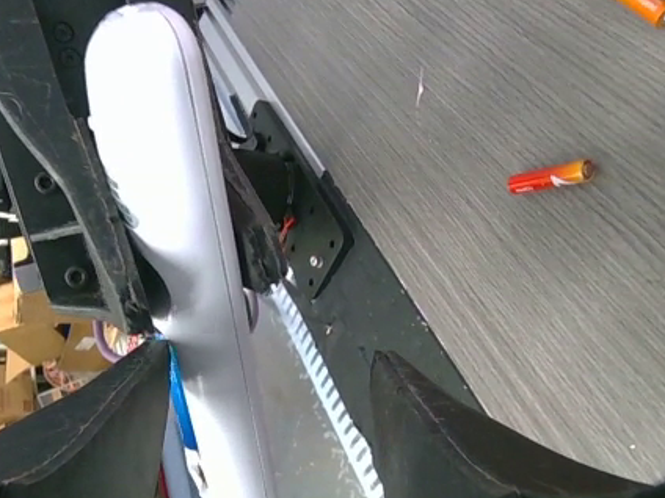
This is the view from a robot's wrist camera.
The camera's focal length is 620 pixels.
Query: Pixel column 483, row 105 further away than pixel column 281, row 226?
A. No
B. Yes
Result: A
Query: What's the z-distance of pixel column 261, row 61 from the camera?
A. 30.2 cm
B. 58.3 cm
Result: B
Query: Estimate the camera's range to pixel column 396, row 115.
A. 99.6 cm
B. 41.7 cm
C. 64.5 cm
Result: B
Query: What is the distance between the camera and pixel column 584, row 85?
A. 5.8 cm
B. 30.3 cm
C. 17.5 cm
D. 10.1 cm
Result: B
